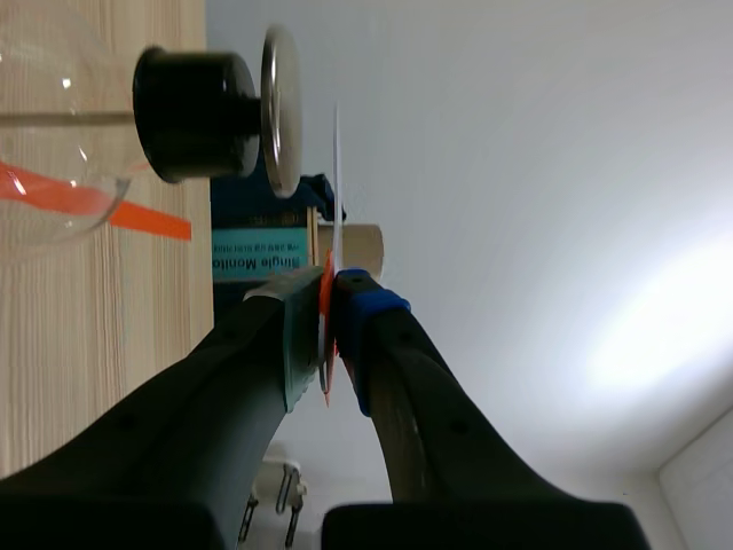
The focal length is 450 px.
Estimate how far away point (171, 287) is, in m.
0.402
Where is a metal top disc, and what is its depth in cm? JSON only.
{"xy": [281, 73], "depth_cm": 13.3}
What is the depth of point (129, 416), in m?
0.065
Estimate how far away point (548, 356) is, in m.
1.558
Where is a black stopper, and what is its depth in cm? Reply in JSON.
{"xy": [195, 102], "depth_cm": 11.7}
